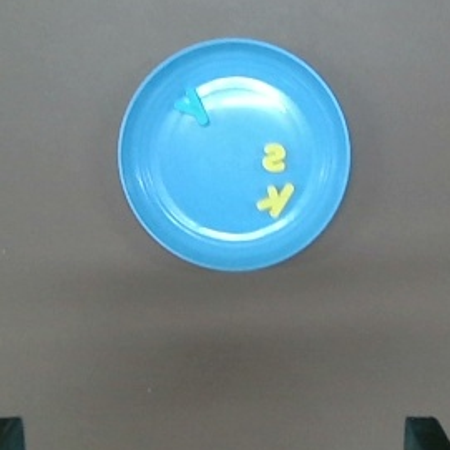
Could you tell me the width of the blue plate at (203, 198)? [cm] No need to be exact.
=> About 20 cm, judging by the image.
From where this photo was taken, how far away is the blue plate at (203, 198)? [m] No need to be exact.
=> It's 0.57 m away.
